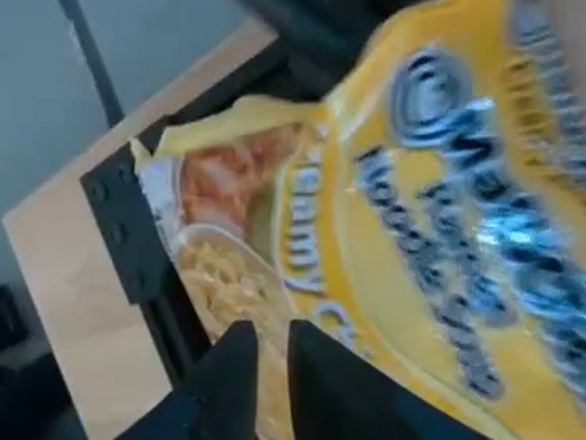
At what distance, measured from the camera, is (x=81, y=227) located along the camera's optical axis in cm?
26.1

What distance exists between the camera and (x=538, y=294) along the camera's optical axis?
0.133 meters

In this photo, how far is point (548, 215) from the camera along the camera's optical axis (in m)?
0.131

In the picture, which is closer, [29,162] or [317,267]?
[317,267]

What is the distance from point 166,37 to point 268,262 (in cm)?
108.7

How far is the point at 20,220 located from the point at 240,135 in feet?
0.678

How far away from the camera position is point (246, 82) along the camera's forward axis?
18.4 centimetres

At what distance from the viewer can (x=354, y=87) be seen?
0.134m

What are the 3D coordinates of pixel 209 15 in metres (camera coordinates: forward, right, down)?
(1.061, -0.172, -0.414)

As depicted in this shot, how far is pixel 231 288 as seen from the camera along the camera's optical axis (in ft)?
0.543

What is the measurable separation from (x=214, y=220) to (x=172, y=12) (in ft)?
3.501

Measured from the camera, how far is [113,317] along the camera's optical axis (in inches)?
10.35

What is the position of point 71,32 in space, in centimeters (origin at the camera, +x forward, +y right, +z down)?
(127.2, -56.1, -47.5)

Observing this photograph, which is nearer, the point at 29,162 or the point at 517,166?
the point at 517,166

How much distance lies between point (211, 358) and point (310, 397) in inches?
0.68

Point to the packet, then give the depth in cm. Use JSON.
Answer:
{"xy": [472, 260], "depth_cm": 13.4}

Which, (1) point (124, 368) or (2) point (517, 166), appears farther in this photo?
(1) point (124, 368)

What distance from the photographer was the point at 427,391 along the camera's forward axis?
0.469ft
